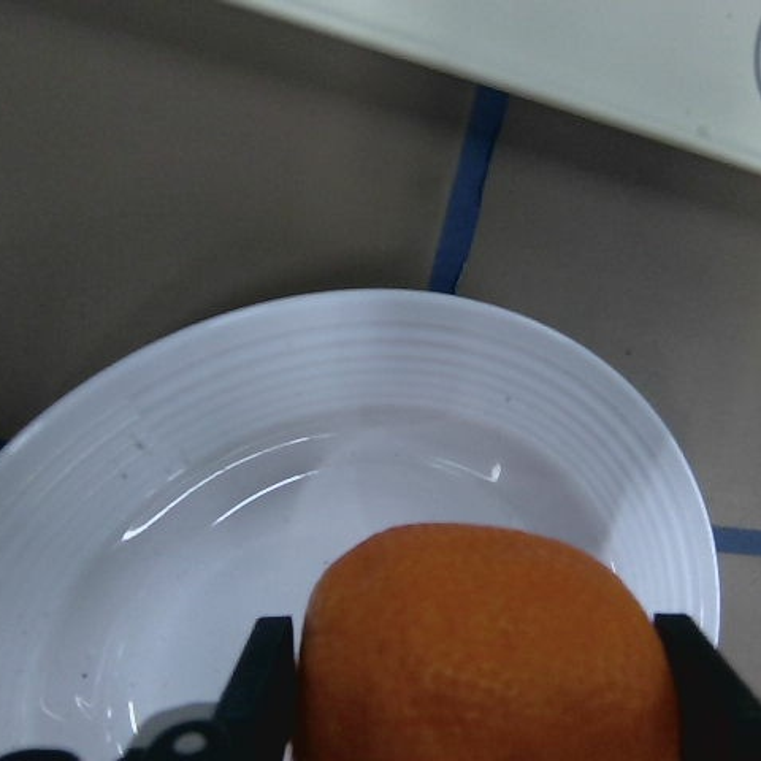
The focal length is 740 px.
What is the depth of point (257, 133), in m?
0.185
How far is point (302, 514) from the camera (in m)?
0.201
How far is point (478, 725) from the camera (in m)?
0.120
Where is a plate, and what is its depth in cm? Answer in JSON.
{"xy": [84, 595], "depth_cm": 17.2}
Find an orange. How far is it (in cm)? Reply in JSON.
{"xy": [476, 642], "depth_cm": 12.7}
